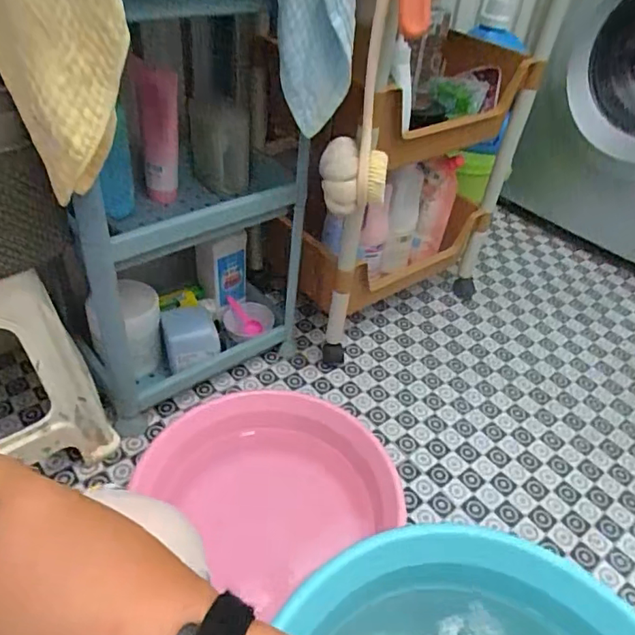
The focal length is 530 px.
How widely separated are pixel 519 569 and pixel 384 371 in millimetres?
617

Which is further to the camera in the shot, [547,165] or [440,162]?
[547,165]

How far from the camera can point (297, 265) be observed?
1078 millimetres

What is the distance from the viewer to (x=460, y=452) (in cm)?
92.3

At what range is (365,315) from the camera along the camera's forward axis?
116.2cm

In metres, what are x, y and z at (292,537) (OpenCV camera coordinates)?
(-0.038, 0.332, 0.803)

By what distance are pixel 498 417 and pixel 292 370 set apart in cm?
39.7

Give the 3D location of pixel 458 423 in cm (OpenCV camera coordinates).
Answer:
(25.9, 19.5, 97.7)

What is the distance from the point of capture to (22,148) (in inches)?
21.25

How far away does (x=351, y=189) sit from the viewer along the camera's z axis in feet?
2.379

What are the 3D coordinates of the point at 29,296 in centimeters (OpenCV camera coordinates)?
(-35.4, -2.6, 65.2)

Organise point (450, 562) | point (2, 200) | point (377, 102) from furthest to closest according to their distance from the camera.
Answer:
1. point (377, 102)
2. point (2, 200)
3. point (450, 562)

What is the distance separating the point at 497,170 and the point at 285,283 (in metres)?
0.507

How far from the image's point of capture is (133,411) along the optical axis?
33.53 inches

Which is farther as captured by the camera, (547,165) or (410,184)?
(547,165)

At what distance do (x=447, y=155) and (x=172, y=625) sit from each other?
984 millimetres

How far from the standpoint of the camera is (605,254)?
4.791ft

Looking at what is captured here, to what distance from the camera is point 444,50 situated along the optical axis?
972 mm

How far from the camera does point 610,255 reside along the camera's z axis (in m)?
1.455

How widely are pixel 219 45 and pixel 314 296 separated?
515mm

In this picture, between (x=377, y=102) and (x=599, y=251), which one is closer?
(x=377, y=102)

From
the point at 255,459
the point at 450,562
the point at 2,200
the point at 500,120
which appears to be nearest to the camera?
the point at 450,562

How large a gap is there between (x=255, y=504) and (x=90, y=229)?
0.463 m
